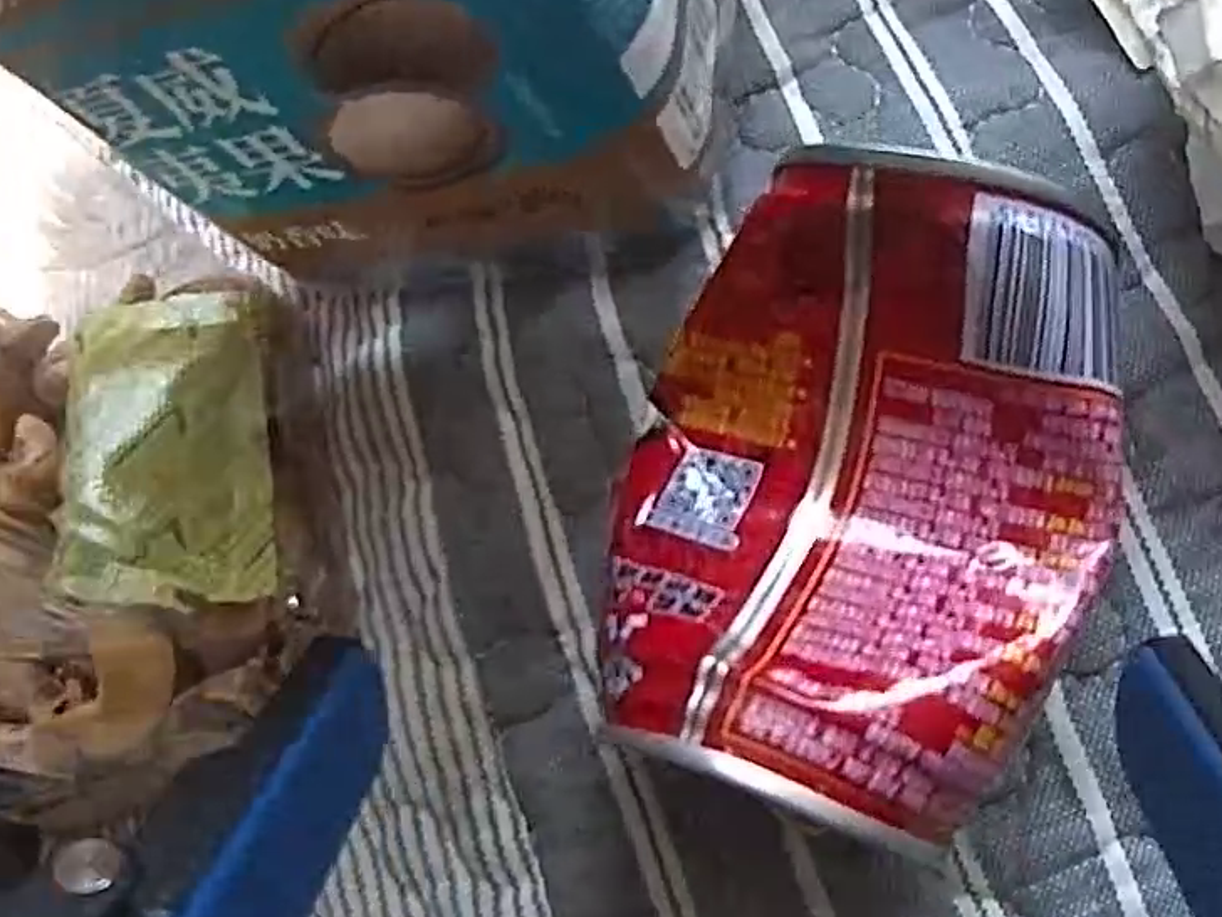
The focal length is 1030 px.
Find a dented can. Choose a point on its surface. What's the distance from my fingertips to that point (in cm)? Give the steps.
Where the fingertips would meet: pixel (742, 644), depth: about 13.1 cm
Dented can: pixel (877, 496), depth: about 11.5 cm
Forward = object depth - fingertip depth = 11.5 - 13.1 = -1.6 cm
Right of the fingertips: about 1.5 cm
Down from the fingertips: about -2.1 cm
Distance = sqrt(forward^2 + right^2 + down^2) = sqrt((-1.6)^2 + 1.5^2 + (-2.1)^2) = 3.0 cm
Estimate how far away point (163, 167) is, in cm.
13.7
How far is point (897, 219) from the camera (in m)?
0.124
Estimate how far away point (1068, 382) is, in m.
0.118
